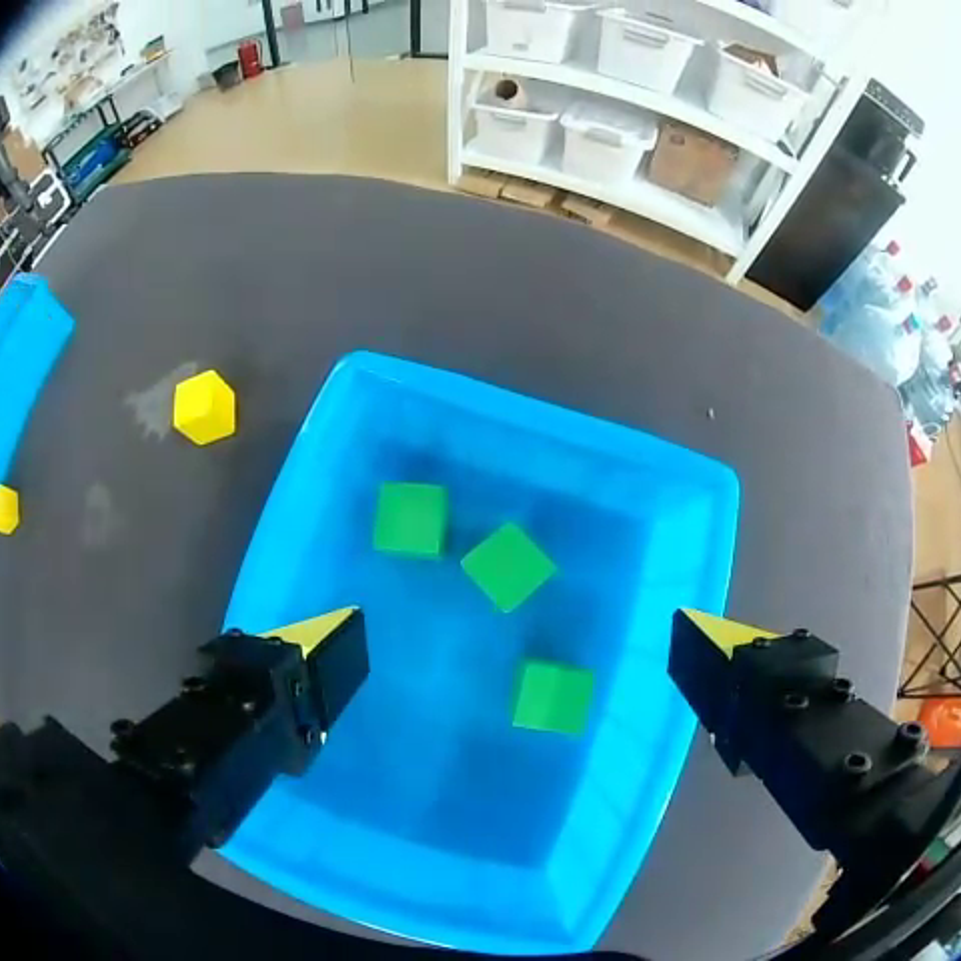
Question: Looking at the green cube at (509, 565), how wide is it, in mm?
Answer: 29 mm

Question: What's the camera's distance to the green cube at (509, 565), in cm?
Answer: 16.8 cm

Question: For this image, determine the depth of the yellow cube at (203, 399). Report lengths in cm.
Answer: 18.3 cm

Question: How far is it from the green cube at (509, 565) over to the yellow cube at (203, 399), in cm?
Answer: 19.5 cm

